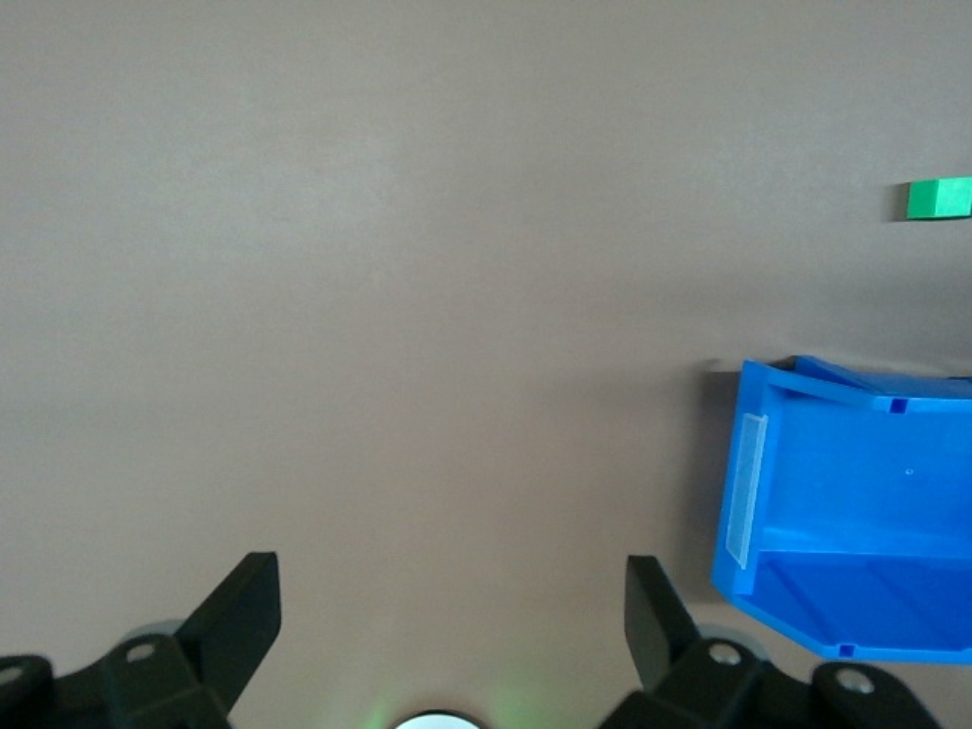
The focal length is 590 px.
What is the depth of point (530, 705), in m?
0.688
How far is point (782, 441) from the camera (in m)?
0.611
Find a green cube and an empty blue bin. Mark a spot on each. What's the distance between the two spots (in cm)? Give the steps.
Green cube: pixel (939, 201), depth ≈ 52.3 cm
Empty blue bin: pixel (851, 456), depth ≈ 61.3 cm
Offset across the image ≈ 24.3 cm
Depth offset = 61.3 - 52.3 = 9.0 cm
Total distance = √(offset across the image² + depth offset²) = √(24.3² + 9.0²) = 25.9 cm
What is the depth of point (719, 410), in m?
0.605
